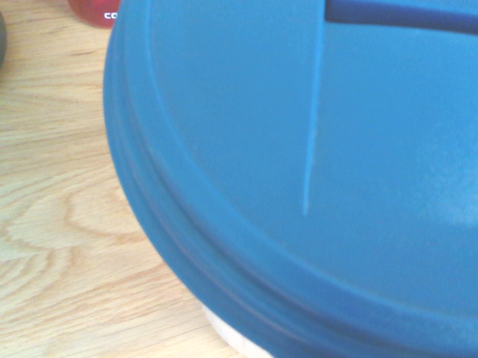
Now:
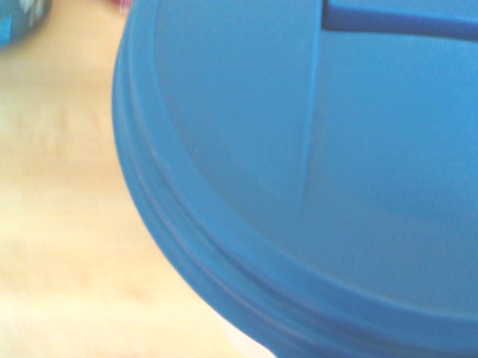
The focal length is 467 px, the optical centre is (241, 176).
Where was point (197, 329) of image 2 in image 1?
out of view
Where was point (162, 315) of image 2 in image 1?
out of view
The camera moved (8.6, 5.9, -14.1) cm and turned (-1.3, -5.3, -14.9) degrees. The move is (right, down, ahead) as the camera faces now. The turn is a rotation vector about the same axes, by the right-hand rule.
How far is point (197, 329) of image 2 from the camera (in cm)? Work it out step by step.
Same point in image 1: out of view, so can't triangulate
Depth by eye ≈ 40.1 cm
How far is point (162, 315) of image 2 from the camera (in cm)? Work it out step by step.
Same point in image 1: out of view, so can't triangulate
Depth by eye ≈ 40.3 cm
